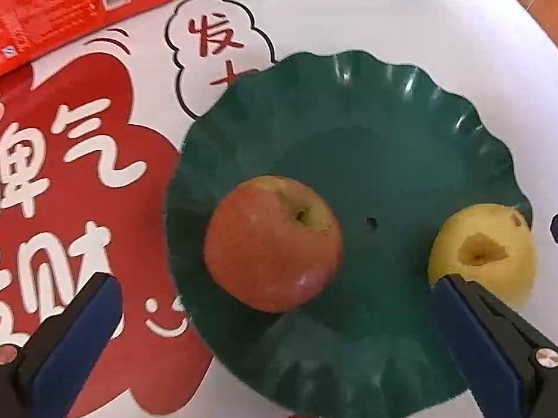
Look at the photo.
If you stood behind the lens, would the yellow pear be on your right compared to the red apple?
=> yes
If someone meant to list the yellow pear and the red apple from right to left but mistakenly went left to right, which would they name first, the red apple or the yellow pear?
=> the red apple
